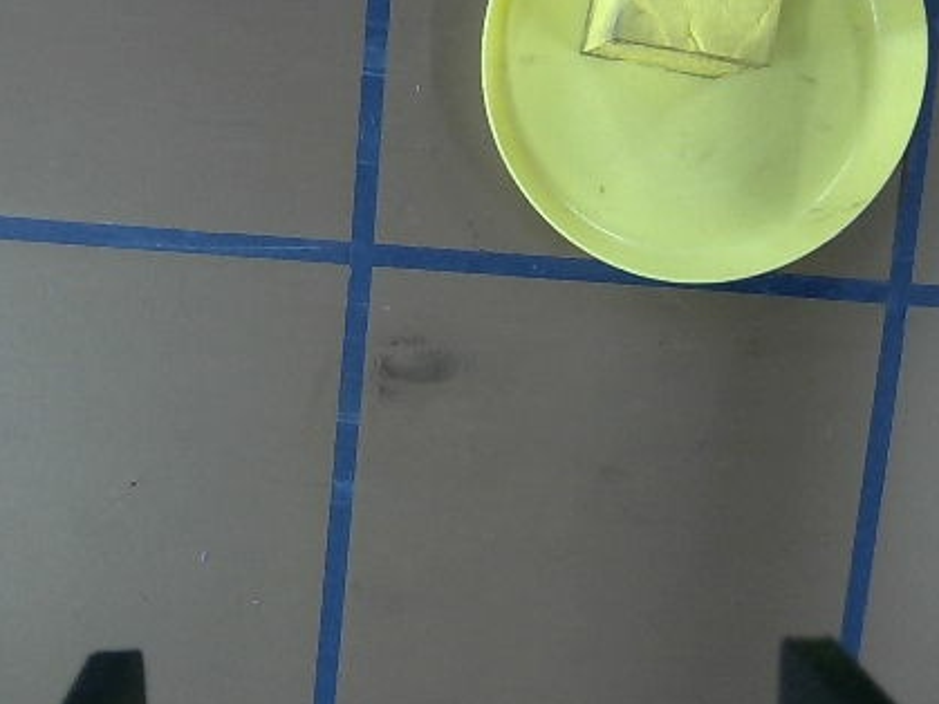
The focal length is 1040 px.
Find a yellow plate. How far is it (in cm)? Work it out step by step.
Position in the image: (682, 180)
Opposite edges: (482, 53), (926, 53)
Apparent size = 926 - 482 = 444 px
Actual size ≈ 18.4 cm
Depth = focal length × actual size / apparent size = 1040 × 18.4 / 444 = 43.1 cm
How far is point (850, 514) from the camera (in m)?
0.468
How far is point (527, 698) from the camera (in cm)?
47.5
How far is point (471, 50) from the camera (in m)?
0.439
